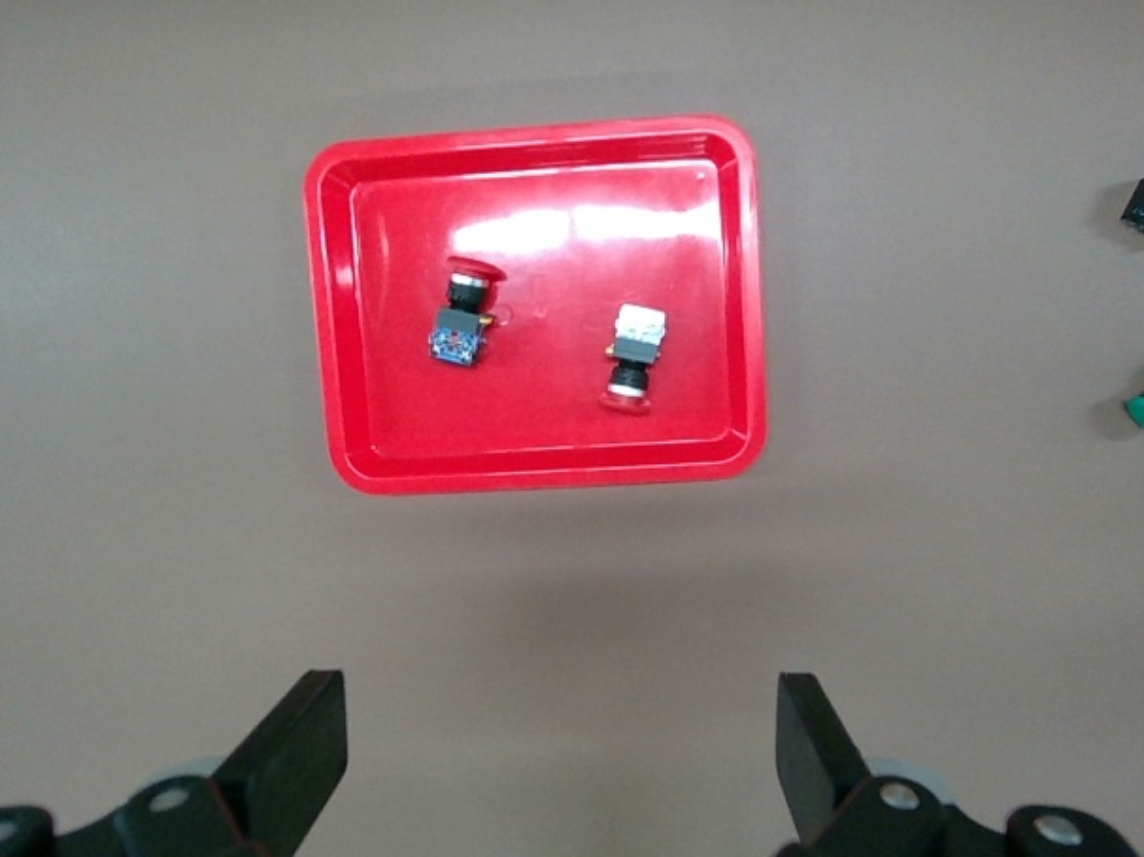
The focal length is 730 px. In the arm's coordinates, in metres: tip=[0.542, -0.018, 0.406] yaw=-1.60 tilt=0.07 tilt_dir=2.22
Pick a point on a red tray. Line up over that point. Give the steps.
Red tray: at (597, 216)
Where the gripper would land: (627, 420)
Gap right in the image ≈ -0.020 m
Gap up in the image ≈ 0.157 m
Image right, in the arm's axes = (cos(yaw), sin(yaw)) = (cos(-1.60), sin(-1.60)) = (-0.029, -1.000)
Image up, in the arm's axes = (-sin(yaw), cos(yaw)) = (1.000, -0.029)
Move = gap right · image right + gap up · image up = -0.020 · (-0.029, -1.000) + 0.157 · (1.000, -0.029) = (0.158, 0.015) m
Goal = tip + move = (0.542, -0.018) + (0.158, 0.015) = (0.700, -0.003) m
Distance to move = √(0.158² + 0.015²) = 0.159 m
Already lined up (within 0.02 m)? 0.159 ≥ 0.02, so no
